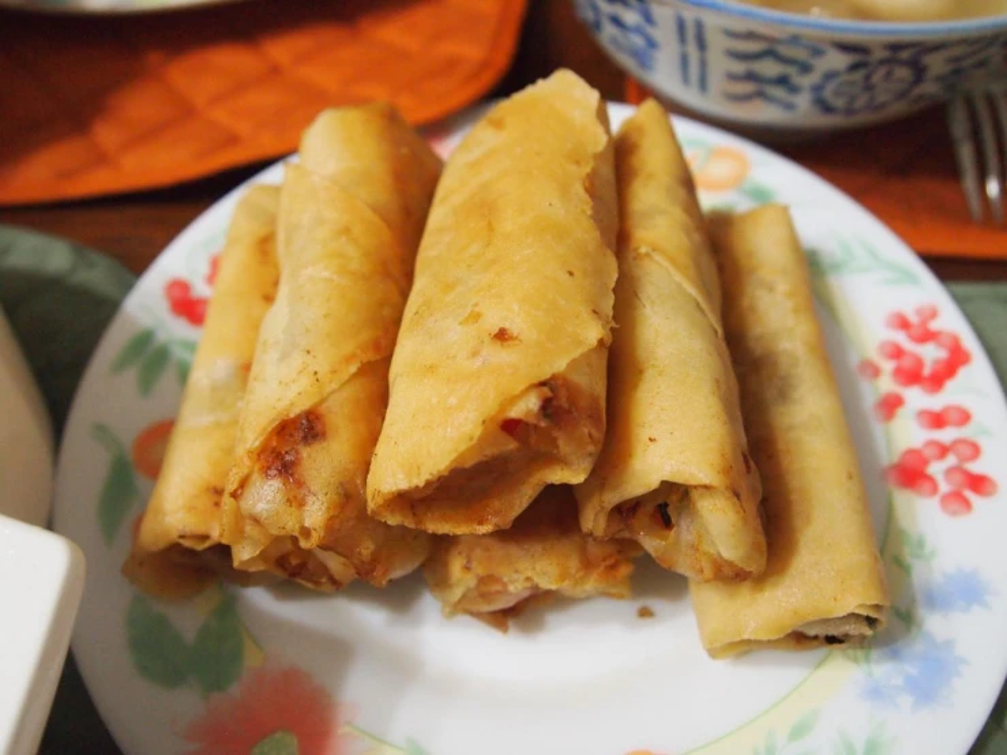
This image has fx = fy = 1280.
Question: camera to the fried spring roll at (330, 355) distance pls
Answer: ~24.0 centimeters

